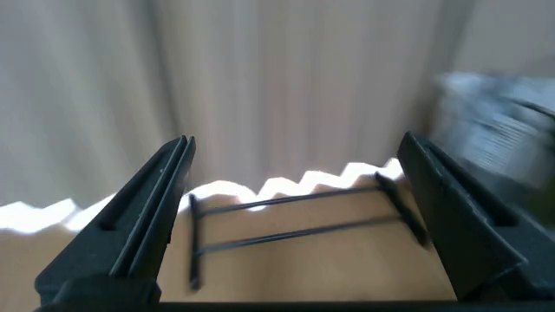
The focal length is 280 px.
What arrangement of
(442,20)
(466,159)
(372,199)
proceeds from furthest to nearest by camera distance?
(372,199), (442,20), (466,159)

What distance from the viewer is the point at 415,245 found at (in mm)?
912

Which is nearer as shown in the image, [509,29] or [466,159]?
[466,159]

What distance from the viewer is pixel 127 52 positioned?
74.8 centimetres

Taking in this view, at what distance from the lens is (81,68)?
0.75m

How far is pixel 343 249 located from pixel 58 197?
1.01 m

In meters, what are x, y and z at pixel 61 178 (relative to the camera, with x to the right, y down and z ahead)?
(-0.714, 0.084, 0.951)

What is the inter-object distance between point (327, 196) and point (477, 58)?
694 millimetres

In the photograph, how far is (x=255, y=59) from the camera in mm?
763

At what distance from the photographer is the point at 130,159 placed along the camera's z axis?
3.130 feet

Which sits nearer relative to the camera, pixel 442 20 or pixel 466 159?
pixel 466 159

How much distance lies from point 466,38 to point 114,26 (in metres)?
1.03

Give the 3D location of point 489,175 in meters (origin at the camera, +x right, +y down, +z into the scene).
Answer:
(0.567, 0.057, 0.735)

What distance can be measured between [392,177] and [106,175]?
1100 millimetres

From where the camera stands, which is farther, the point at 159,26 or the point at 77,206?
the point at 77,206

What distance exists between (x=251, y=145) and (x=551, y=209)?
80.4 centimetres

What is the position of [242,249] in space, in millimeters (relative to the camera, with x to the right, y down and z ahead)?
(-100, 306, 913)

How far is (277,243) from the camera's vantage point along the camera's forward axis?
925mm

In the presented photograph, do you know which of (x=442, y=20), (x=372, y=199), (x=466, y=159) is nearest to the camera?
(x=466, y=159)

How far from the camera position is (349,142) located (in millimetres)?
1048

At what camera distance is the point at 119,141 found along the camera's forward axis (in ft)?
2.94

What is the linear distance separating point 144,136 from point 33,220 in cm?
56.4

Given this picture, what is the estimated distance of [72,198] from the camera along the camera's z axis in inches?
39.44
